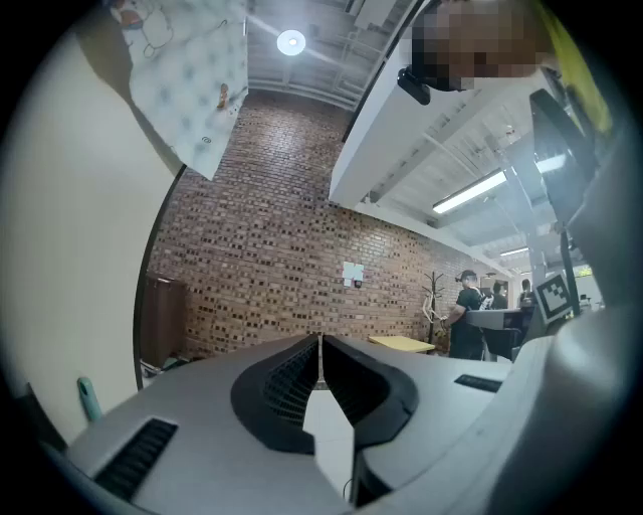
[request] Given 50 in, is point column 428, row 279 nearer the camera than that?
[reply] No.
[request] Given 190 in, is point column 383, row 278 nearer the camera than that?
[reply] Yes.
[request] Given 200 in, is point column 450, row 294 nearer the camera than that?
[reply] Yes.
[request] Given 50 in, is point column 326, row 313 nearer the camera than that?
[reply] No.
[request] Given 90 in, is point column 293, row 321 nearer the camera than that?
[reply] Yes.
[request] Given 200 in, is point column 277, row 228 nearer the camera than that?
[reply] Yes.
